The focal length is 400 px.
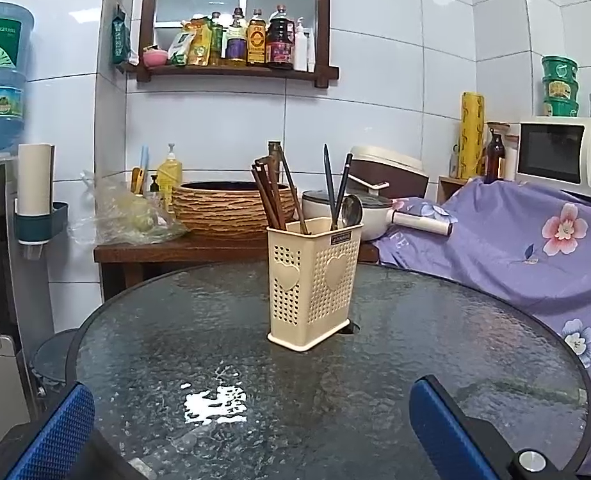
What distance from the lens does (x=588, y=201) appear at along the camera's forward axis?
3.195ft

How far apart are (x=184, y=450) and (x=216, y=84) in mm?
1340

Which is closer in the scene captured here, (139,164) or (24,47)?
(24,47)

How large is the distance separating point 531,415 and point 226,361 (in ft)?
1.259

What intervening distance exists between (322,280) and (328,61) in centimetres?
117.3

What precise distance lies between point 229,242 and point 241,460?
815 millimetres

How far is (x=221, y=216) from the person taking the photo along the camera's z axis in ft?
3.483

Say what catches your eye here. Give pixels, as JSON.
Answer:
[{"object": "glass table", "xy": [383, 414]}]

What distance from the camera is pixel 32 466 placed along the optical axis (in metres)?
0.064

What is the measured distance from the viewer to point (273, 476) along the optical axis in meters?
0.285

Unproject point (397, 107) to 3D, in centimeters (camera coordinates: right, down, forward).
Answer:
(43.9, -56.1, 155.7)

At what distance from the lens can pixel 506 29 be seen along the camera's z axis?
134.6 centimetres

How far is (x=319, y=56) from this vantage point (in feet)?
4.592

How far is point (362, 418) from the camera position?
0.373m

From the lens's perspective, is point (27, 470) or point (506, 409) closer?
point (27, 470)

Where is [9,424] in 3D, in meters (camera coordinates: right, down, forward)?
(-0.764, 0.492, 0.763)

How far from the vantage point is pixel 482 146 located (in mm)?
1450

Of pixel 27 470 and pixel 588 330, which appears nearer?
pixel 27 470
